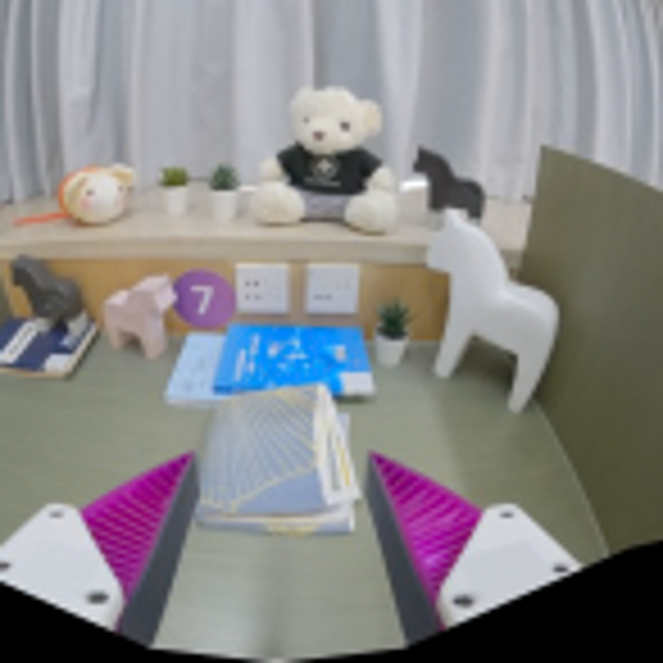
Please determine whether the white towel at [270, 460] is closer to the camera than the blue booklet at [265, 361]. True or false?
True.

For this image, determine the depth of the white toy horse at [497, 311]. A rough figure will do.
55 cm.

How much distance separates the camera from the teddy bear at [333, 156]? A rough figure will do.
63 cm.

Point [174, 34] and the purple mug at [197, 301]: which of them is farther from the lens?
Point [174, 34].

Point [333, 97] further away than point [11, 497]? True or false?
True.

